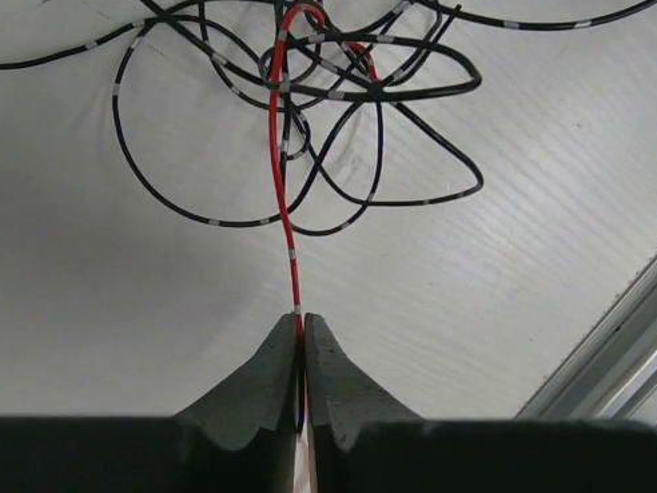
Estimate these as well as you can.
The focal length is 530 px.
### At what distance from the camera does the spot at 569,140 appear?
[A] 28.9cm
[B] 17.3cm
B

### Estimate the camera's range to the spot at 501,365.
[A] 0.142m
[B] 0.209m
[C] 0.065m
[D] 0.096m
B

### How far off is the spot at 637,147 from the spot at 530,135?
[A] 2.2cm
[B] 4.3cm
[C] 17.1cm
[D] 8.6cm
B

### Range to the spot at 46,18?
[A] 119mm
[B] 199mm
A

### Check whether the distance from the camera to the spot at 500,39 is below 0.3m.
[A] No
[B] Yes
B

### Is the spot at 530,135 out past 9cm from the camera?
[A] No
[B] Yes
B

